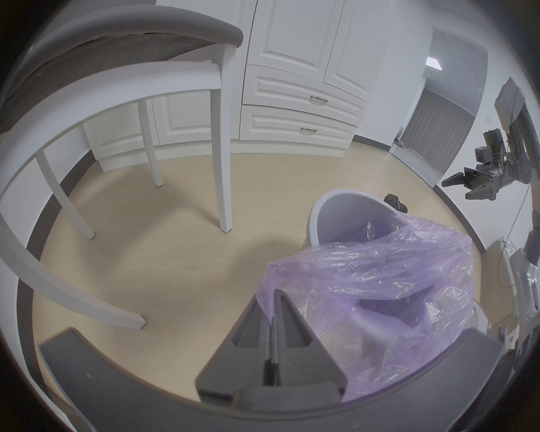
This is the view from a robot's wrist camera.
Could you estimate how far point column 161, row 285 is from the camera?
28.0 cm.
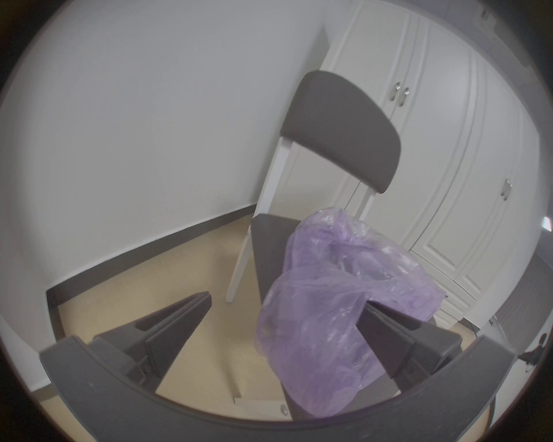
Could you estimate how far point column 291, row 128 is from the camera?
26.7 cm.
